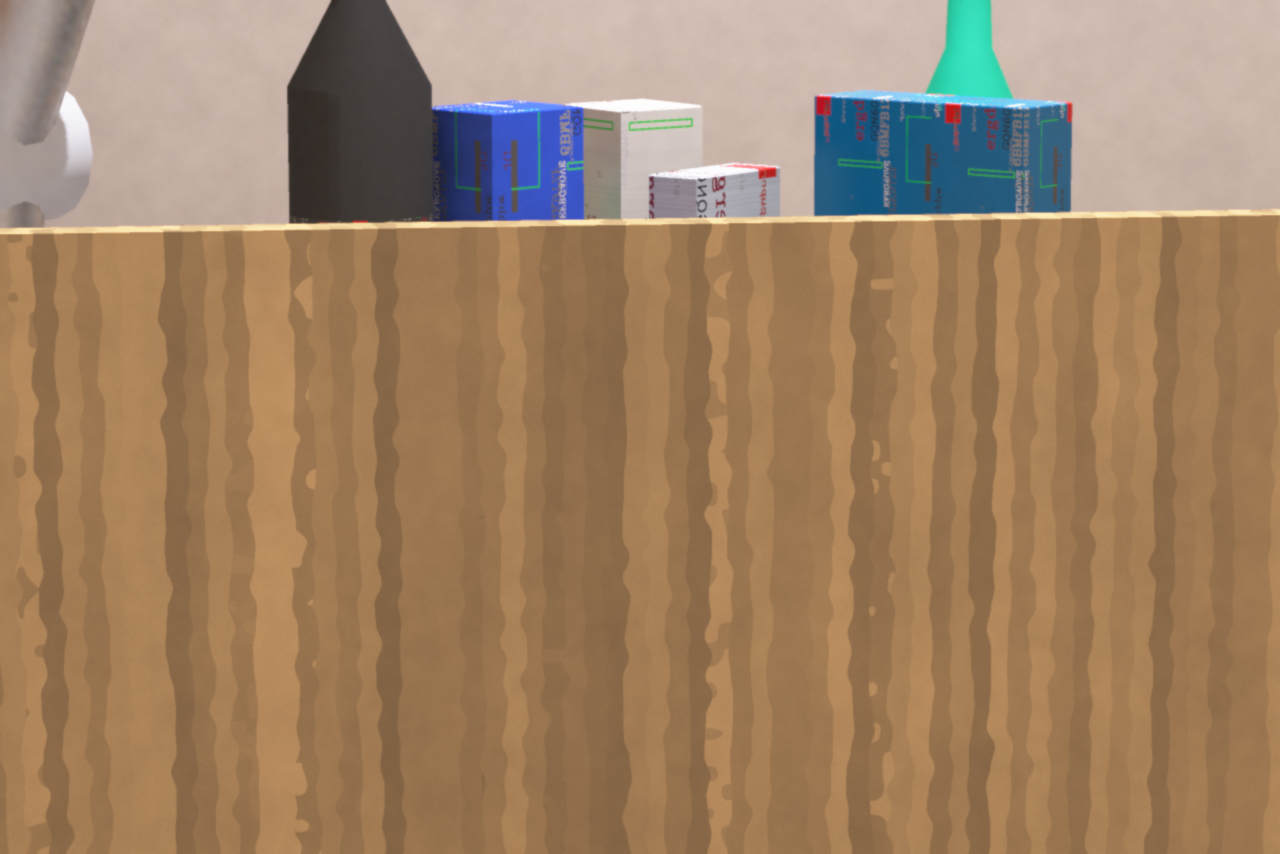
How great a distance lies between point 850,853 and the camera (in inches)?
62.74

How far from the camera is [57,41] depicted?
2.38 m

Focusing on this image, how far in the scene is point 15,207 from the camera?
95.37 inches

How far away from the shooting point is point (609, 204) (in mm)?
2583

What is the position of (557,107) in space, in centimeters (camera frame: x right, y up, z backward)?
(-5.1, 19.6, -239.3)

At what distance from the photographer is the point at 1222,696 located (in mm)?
1601

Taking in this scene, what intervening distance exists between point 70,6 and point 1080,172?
119.73 inches

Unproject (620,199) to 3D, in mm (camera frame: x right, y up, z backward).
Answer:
(-13, 150, -2573)

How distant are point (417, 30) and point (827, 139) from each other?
2771mm

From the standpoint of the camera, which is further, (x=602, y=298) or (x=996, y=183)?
(x=996, y=183)

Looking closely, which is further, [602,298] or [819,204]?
[819,204]

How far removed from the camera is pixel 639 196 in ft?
8.46

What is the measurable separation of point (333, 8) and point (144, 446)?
2.790 ft

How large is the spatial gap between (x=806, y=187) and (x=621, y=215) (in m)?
2.69

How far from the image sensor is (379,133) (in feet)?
7.63

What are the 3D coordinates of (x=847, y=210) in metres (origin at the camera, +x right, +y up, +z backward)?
(0.131, 0.137, -2.462)

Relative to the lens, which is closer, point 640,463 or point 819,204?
point 640,463

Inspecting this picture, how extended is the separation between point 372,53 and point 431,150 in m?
0.07

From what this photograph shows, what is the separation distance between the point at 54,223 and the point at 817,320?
147.64 inches

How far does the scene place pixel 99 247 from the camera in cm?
151.9

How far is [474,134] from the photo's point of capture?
236.4 centimetres
